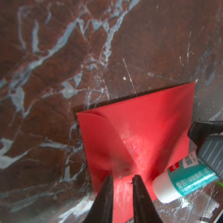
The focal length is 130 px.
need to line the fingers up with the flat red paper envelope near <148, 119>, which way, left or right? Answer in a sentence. In this image, the flat red paper envelope near <148, 119> sits on the gripper's right.
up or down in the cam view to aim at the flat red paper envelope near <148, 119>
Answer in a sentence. To line up on the flat red paper envelope near <148, 119>, the camera view shows the gripper should go up.
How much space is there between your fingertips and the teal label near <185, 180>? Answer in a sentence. The teal label near <185, 180> is located 4.9 cm from the end effector's fingertips.
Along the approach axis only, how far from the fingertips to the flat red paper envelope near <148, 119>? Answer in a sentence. Only counting the approach direction, the flat red paper envelope near <148, 119> is forward of the fingertip plane by 2.7 cm.
